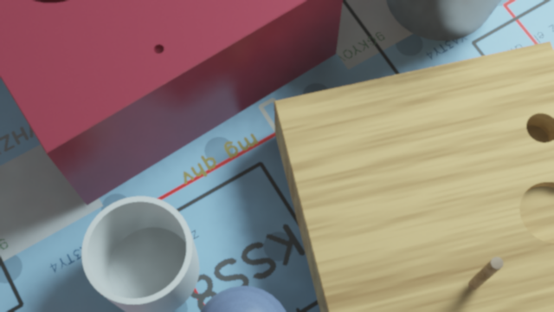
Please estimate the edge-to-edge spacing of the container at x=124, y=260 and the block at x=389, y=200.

about 0.050 meters

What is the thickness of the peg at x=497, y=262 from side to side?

about 0.005 meters

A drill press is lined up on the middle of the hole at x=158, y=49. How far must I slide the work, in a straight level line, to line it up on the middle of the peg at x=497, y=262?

about 0.164 meters

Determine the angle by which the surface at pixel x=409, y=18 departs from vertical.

about 7°

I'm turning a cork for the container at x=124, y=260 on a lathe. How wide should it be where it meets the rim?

about 0.043 meters

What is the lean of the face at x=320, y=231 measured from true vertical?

about 90°

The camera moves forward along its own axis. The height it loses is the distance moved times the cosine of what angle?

about 21°

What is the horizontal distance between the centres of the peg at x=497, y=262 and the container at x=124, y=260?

about 0.144 meters

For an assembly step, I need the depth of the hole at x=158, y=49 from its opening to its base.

about 0.003 meters

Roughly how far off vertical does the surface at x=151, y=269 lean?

about 90°

